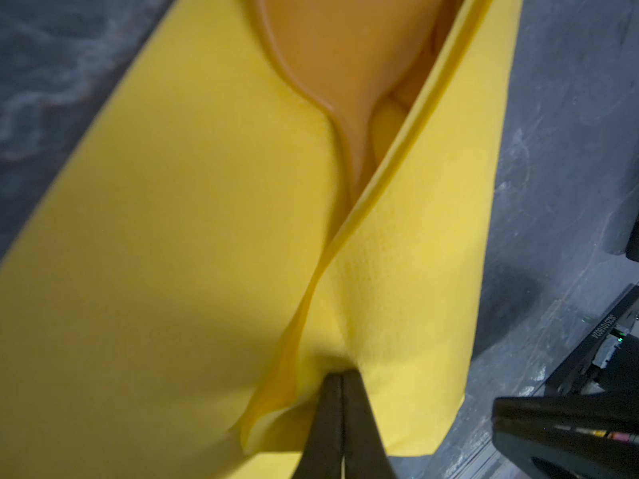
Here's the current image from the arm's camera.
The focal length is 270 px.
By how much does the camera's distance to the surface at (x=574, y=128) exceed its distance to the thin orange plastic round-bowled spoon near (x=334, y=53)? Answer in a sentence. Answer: The surface at (x=574, y=128) is farther by 2.5 inches.
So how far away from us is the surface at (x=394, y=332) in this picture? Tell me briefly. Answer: Roughly 3.4 inches from the viewpoint.
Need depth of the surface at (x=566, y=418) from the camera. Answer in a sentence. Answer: It's 4.0 inches away.
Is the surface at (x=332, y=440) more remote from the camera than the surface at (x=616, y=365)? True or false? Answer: false
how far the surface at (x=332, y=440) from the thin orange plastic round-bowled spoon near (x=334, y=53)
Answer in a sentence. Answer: I get 3.3 inches.
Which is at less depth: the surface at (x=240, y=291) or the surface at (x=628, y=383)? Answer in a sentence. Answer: The surface at (x=240, y=291) is closest.
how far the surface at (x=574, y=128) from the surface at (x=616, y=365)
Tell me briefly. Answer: Best guess: 10.5 inches.
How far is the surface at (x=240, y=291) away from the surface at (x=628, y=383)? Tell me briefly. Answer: ~14.7 inches
